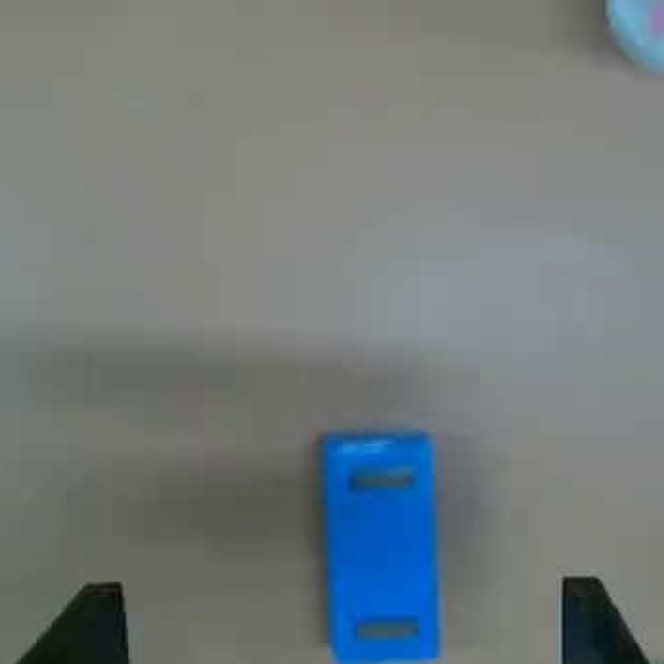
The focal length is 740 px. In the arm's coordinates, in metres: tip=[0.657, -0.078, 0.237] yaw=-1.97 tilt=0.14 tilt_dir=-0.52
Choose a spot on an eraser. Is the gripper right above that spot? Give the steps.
Eraser: at (383, 542)
Where the gripper would land: (367, 449)
Error right in the picture ~ 0.007 m
Error up in the picture ~ -0.044 m
Picture right, in the arm's axes = (cos(yaw), sin(yaw)) = (cos(-1.97), sin(-1.97)) = (-0.389, -0.921)
Picture up, in the arm's axes = (-sin(yaw), cos(yaw)) = (0.921, -0.389)
Move = error right * picture right + error up * picture up = 0.007 * (-0.389, -0.921) + (-0.044) * (0.921, -0.389) = (-0.043, 0.011) m
Target = tip + move = (0.657, -0.078) + (-0.043, 0.011) = (0.614, -0.067) m
Distance to move = sqrt((-0.043)**2 + 0.011**2) = 0.044 m
Lined up (within 0.02 m)? 0.044 >= 0.02, so no
